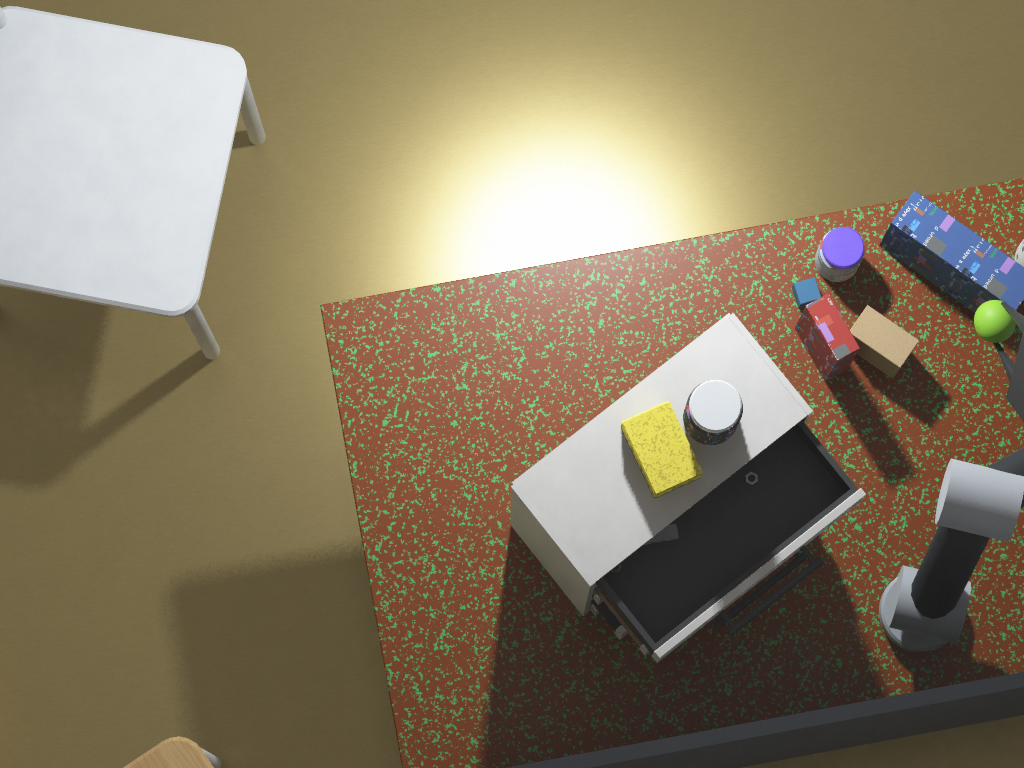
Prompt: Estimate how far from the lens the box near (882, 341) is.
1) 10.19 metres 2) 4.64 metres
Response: 2) 4.64 metres

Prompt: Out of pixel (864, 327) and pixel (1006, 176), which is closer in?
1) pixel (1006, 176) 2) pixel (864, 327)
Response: 2) pixel (864, 327)

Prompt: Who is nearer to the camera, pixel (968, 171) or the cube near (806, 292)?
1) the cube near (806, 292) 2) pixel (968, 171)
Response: 1) the cube near (806, 292)

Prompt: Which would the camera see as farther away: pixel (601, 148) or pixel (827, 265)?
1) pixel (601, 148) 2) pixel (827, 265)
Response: 1) pixel (601, 148)

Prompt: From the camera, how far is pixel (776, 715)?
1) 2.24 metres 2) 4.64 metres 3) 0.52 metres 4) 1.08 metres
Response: 2) 4.64 metres

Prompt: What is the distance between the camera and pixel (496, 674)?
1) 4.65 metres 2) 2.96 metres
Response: 1) 4.65 metres

